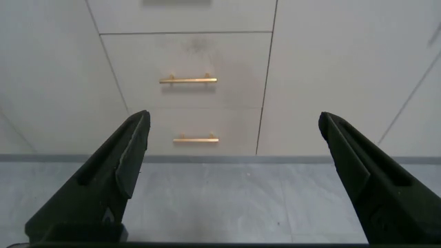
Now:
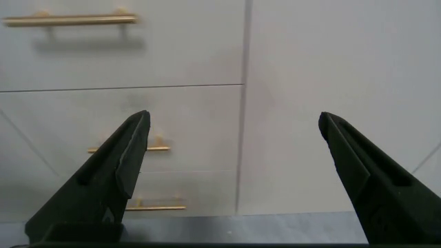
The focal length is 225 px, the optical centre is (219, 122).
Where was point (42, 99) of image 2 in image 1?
[139, 36]
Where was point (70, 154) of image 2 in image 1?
[142, 87]
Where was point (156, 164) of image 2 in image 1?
[202, 101]
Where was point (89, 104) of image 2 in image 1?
[169, 41]
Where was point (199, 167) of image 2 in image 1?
[234, 105]
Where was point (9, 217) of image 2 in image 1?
[72, 153]
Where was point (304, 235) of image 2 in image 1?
[311, 179]
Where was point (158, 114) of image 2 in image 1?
[214, 52]
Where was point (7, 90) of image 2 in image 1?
[119, 28]
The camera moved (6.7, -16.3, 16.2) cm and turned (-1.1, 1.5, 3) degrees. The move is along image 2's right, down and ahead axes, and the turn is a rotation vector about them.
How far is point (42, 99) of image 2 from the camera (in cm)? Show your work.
Same point in image 1: (139, 36)
Lens distortion: small
Without the rotation = (139, 36) rotated by (1.1, -1.5, -3) degrees = (127, 35)
Parallax in x = 127 - 42 = 85 px
Pixels from centre = 127 - 219 = -92 px
Depth = (focal length × move right - pixels from centre × move ahead) / parallax = (225 × 6.7 - (-92) × 16.2) / 85 = (1507.5 - (-1490.4)) / 85 = 2997.9 / 85 = 35.3 cm
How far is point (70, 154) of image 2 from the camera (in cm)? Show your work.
Same point in image 1: (142, 87)
Lens distortion: small
Without the rotation = (142, 87) rotated by (1.1, -1.5, -3) degrees = (133, 86)
Parallax in y = 86 - 154 = -68 px
Pixels from centre = 86 - 122 = -36 px
Depth = (focal length × move down - pixels from centre × move ahead) / parallax = (225 × (-16.3) - (-36) × 16.2) / (-68) = (-3667.5 - (-583.2)) / (-68) = -3084.3 / (-68) = 45.4 cm
